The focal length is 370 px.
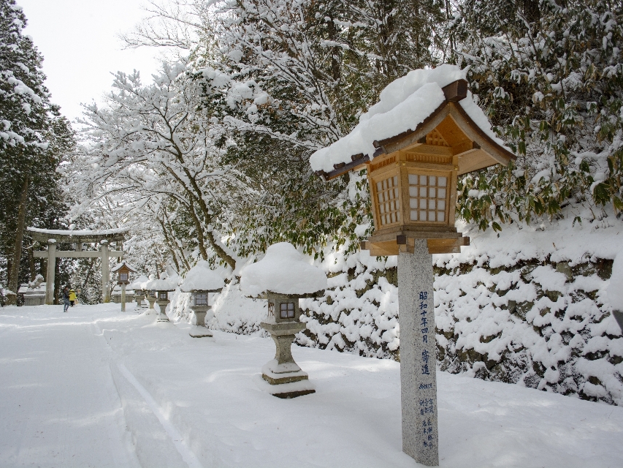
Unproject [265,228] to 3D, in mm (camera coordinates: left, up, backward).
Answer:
(1291, 155, -10603)

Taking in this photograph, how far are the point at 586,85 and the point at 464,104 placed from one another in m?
2.83

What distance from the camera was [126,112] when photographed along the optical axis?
927cm

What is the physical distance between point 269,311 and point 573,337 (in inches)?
143

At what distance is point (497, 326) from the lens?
4.87 m

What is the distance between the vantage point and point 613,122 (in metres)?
4.13

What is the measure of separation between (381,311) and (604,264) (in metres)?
3.39

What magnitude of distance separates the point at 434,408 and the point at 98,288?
131ft

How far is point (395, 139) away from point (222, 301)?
400 inches

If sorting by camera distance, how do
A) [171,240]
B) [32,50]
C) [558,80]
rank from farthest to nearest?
1. [32,50]
2. [171,240]
3. [558,80]

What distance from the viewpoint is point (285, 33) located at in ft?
24.2

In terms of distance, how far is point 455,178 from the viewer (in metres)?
3.22

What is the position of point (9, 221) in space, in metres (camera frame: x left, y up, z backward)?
(18.81, 0.75, -23.91)

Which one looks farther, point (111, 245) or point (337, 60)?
point (111, 245)

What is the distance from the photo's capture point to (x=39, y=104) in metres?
19.1

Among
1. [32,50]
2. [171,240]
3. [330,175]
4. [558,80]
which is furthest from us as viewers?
[32,50]

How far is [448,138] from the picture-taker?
319 centimetres

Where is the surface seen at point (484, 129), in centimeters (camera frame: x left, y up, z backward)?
(-138, 83, -293)

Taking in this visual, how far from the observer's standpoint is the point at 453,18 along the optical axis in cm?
629

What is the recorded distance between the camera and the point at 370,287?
7.11 meters

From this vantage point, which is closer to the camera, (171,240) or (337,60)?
(337,60)

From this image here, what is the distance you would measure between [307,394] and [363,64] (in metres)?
7.09

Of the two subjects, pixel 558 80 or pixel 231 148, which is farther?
pixel 231 148
